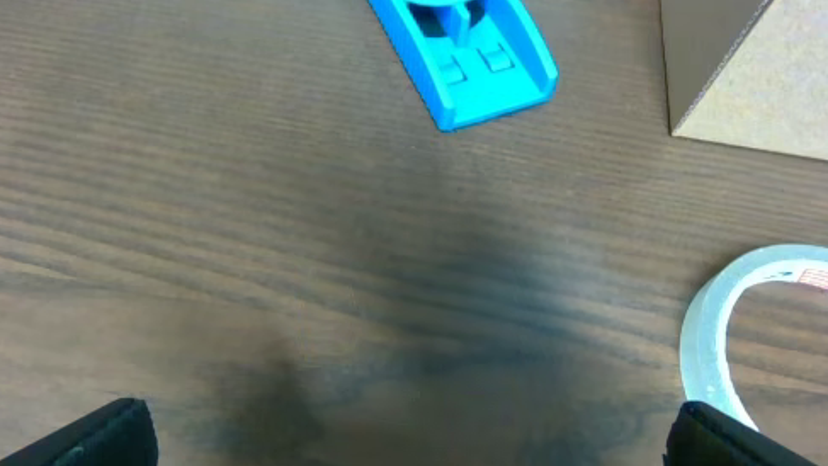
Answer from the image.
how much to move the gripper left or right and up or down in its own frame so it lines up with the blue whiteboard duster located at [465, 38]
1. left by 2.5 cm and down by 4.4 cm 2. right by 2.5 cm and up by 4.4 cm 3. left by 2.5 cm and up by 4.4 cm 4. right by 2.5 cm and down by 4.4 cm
2
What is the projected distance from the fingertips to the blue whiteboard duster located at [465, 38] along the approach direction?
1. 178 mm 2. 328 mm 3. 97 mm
1
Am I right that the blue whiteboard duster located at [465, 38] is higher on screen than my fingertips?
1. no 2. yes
2
